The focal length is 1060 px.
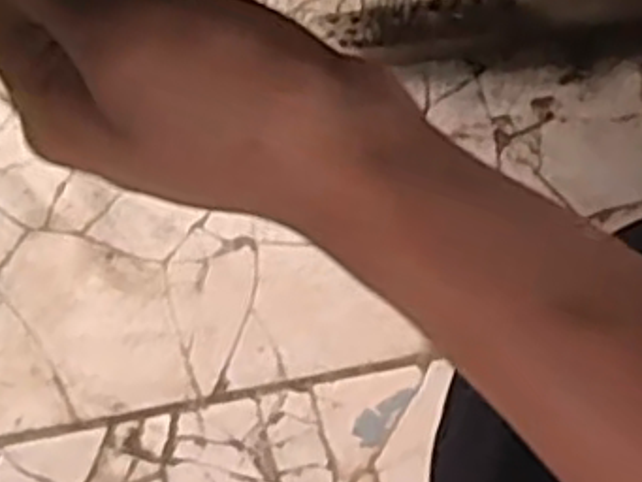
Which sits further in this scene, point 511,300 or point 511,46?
point 511,46

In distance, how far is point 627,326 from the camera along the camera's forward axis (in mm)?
269

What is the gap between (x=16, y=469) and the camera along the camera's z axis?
553 millimetres

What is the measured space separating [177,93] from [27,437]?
355 millimetres

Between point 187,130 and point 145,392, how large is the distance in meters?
0.326

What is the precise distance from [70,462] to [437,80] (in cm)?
28.3

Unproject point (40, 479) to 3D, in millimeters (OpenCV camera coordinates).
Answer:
(-141, 121, 551)

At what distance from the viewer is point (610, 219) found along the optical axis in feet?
1.841

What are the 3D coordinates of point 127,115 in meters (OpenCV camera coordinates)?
(-0.046, -0.030, 0.258)

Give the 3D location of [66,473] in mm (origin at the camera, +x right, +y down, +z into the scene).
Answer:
(-128, 118, 552)

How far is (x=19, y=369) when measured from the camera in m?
0.570

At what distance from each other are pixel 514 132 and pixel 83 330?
0.843ft

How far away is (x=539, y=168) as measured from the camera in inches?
22.73

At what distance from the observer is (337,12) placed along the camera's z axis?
596 mm

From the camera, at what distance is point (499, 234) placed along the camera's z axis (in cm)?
27.1

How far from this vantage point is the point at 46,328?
57.6cm

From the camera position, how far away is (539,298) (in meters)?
0.269

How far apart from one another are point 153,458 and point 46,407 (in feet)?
0.206

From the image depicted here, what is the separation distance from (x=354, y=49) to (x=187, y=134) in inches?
13.55

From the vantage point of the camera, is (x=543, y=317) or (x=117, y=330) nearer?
(x=543, y=317)
